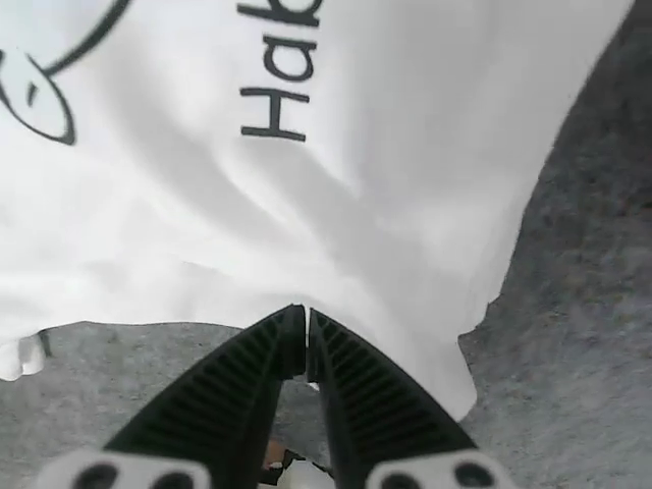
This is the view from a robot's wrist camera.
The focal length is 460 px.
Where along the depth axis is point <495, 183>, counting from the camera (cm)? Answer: Roughly 13.3 centimeters.
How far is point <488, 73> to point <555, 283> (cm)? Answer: About 8.0 centimeters apart.
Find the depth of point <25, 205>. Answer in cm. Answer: 16.2 centimeters or so.
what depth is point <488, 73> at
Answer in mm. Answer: Around 122 millimeters.
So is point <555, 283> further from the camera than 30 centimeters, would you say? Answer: No
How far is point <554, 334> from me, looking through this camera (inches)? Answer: Depth: 6.9 inches.
